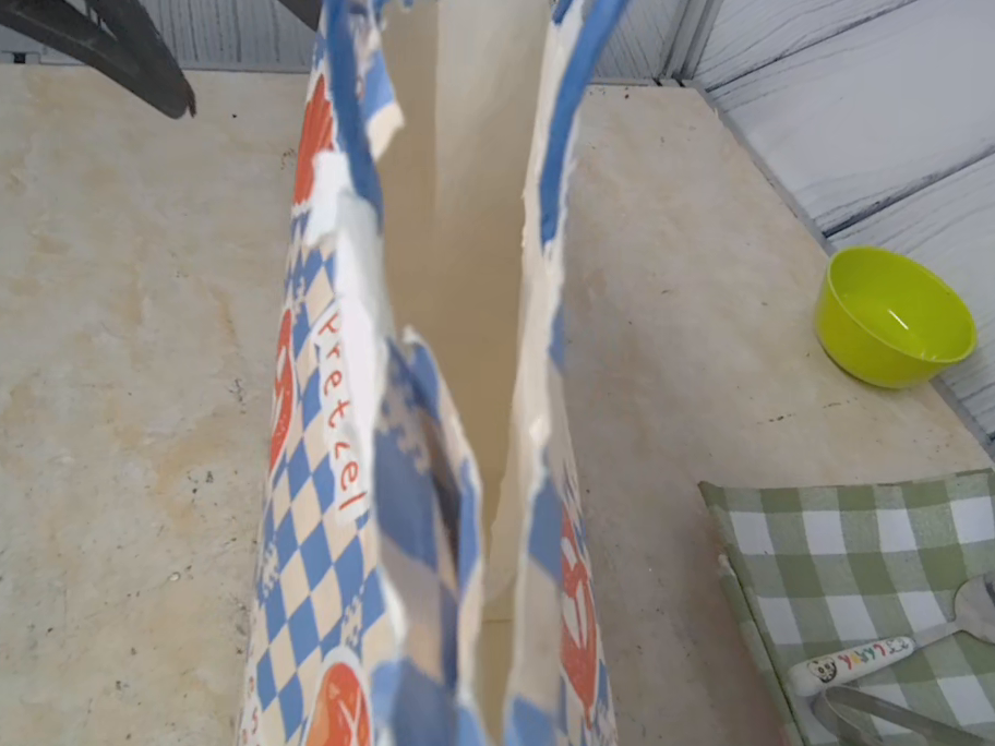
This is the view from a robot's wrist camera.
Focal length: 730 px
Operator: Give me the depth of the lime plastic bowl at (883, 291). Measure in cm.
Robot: 54.5 cm
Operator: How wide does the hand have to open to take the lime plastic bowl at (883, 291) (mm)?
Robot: 109 mm
